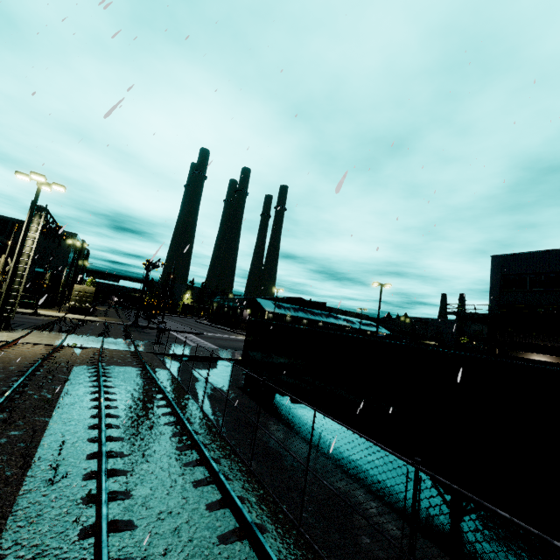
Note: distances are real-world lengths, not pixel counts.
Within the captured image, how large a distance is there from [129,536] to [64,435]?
407cm

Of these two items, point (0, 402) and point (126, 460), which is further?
point (0, 402)

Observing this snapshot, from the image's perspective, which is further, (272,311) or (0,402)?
(272,311)

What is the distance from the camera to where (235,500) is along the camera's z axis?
5.05m

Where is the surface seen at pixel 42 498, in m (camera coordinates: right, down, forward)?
(-4.04, 3.72, 4.77)

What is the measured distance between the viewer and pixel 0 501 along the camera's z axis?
15.0ft

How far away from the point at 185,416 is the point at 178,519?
4.66 meters

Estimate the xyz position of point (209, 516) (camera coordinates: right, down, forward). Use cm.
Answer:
(-123, 412, 488)

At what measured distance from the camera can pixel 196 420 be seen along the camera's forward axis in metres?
9.04

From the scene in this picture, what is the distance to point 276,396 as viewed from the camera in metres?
15.2

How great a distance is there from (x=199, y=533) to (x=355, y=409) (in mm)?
5201

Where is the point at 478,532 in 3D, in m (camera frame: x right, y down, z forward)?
(4.53, 5.77, 6.40)

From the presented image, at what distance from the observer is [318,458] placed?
8734 mm

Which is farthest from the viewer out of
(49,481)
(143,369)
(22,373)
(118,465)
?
(143,369)

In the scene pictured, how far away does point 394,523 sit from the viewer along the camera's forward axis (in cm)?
623

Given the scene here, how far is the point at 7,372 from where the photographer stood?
10.6 m

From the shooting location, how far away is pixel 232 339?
42.7m

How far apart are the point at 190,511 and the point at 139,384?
8.13 metres

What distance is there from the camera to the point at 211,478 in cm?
587

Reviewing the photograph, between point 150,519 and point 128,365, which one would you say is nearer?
point 150,519

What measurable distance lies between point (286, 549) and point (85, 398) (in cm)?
818

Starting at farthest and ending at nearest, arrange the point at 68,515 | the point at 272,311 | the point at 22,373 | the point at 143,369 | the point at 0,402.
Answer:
1. the point at 272,311
2. the point at 143,369
3. the point at 22,373
4. the point at 0,402
5. the point at 68,515

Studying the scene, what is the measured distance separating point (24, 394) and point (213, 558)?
846 cm
